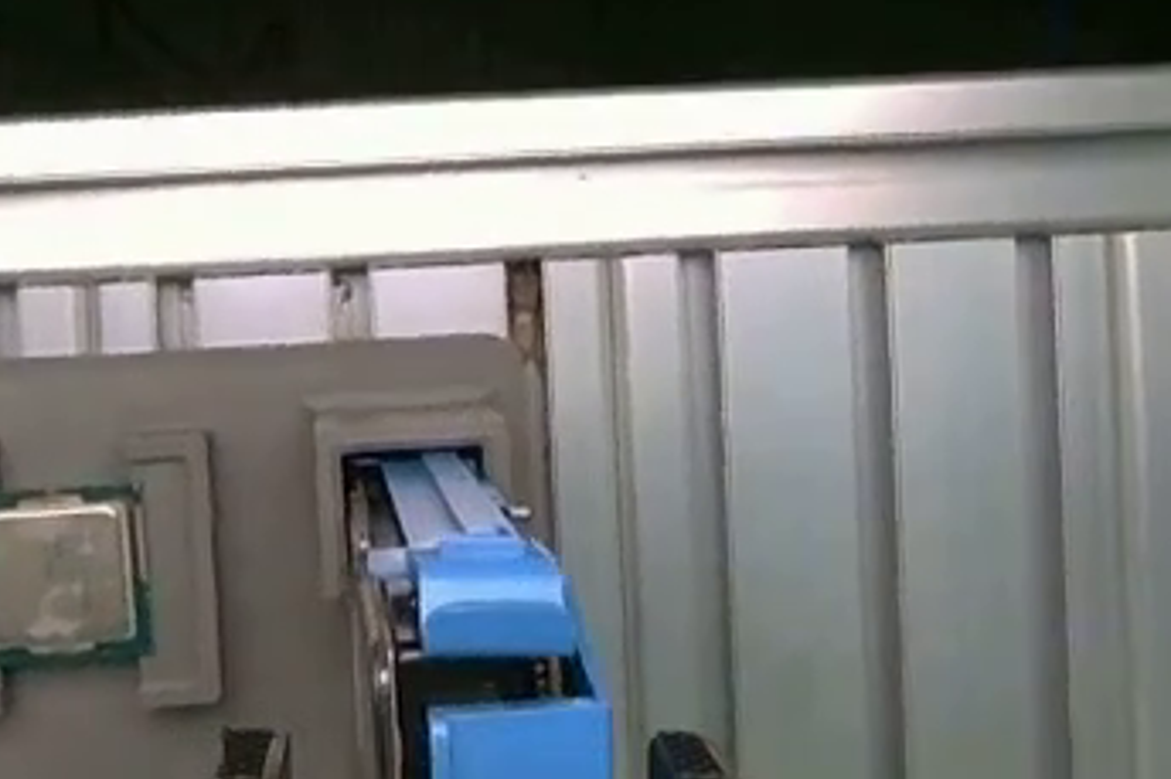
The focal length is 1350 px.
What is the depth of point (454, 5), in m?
1.141
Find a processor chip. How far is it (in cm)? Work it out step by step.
Pixel: (49, 552)
Edge pixels: (52, 493), (64, 660)
Apparent size = sqrt((64 - 52)^2 + (660 - 493)^2) = 167 px
Real size: about 3.6 cm
Distance from the camera = focal length * real size / apparent size = 1350 * 3.6 / 167 = 29.1 cm
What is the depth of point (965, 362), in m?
0.313
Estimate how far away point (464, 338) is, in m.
0.303
